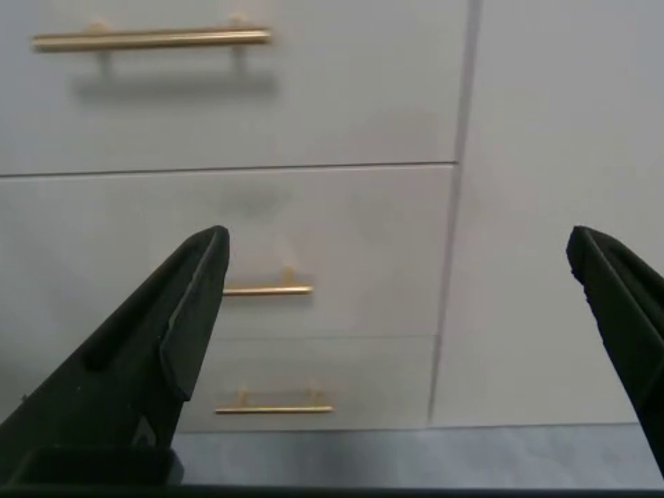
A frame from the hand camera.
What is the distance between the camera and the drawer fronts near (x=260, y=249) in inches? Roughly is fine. 17in.
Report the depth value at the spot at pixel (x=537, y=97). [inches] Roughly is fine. 13in.
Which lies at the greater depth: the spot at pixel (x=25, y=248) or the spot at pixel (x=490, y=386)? The spot at pixel (x=490, y=386).
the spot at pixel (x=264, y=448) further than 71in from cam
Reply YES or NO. NO.
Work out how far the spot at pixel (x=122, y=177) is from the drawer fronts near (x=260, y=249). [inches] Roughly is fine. 5in.
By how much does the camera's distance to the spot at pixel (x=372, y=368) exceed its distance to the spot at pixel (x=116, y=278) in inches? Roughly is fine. 4in.
